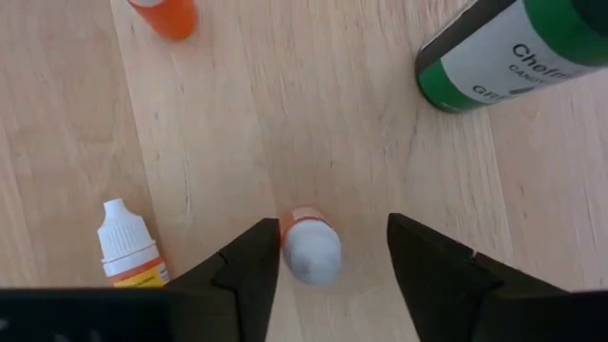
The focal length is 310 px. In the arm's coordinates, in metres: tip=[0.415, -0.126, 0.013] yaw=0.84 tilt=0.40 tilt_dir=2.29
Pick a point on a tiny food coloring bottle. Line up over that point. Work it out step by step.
Tiny food coloring bottle: at (312, 252)
Spot straight below the gripper: (335, 224)
Error right in the picture ≈ -0.009 m
Error up in the picture ≈ -0.004 m
Picture right, in the arm's axes = (cos(yaw), sin(yaw)) = (cos(0.84), sin(0.84)) = (0.667, 0.745)
Picture up, in the arm's axes = (-sin(yaw), cos(yaw)) = (-0.745, 0.667)
Move = error right * picture right + error up * picture up = -0.009 * (0.667, 0.745) + (-0.004) * (-0.745, 0.667) = (-0.003, -0.009) m
New position = tip + move = (0.415, -0.126) + (-0.003, -0.009) = (0.412, -0.135) m
Distance to move = sqrt((-0.003)^2 + (-0.009)^2) = 0.009 m
Already lined up (within 0.02 m)? 0.009 < 0.02, so yes
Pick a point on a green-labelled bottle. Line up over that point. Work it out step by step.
Green-labelled bottle: at (503, 52)
Spot straight below the gripper: (335, 224)
Error right in the picture ≈ 0.039 m
Error up in the picture ≈ 0.048 m
Picture right, in the arm's axes = (cos(yaw), sin(yaw)) = (cos(0.84), sin(0.84)) = (0.667, 0.745)
Picture up, in the arm's axes = (-sin(yaw), cos(yaw)) = (-0.745, 0.667)
Move = error right * picture right + error up * picture up = 0.039 * (0.667, 0.745) + 0.048 * (-0.745, 0.667) = (-0.010, 0.061) m
New position = tip + move = (0.415, -0.126) + (-0.010, 0.061) = (0.405, -0.065) m
Distance to move = sqrt((-0.010)^2 + 0.061^2) = 0.062 m
Already lined up (within 0.02 m)? 0.062 >= 0.02, so no
